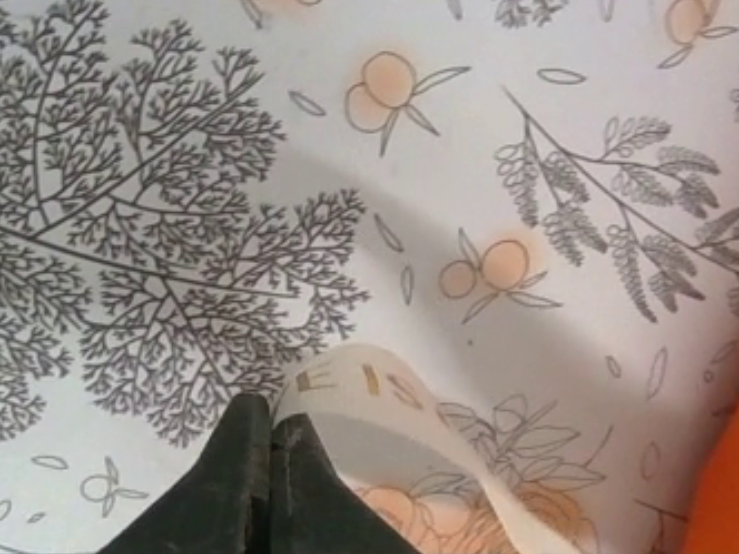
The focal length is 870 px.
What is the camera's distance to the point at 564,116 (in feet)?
0.59

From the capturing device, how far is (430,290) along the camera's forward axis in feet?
0.59

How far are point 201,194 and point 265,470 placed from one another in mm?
61

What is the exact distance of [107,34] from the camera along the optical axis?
13.6cm

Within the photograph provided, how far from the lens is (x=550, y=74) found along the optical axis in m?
0.17

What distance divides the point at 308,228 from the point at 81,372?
4.9 centimetres

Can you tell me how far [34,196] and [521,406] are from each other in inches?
4.56

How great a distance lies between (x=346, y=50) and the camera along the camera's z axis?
15.5cm

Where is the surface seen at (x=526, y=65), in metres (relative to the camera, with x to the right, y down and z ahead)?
(0.029, -0.040, 0.172)

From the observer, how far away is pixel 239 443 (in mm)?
117

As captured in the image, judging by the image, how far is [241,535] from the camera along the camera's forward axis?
0.282 feet

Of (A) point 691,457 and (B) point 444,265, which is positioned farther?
(A) point 691,457

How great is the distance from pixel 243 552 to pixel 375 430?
0.334 ft

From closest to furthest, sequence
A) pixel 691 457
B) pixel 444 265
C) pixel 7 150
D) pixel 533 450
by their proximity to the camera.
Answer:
1. pixel 7 150
2. pixel 444 265
3. pixel 533 450
4. pixel 691 457

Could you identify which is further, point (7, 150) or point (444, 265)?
point (444, 265)

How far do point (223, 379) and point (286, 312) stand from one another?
0.058ft

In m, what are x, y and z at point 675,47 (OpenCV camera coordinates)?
(0.061, -0.046, 0.186)

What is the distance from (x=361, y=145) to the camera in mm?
162

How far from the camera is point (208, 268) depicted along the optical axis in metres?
0.16

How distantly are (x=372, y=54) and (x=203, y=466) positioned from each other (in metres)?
0.08

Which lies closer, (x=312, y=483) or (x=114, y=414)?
(x=312, y=483)

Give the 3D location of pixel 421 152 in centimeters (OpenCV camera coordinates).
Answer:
(0.9, -2.3, 16.8)

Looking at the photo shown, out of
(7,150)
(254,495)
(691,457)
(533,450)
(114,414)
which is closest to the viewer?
(254,495)
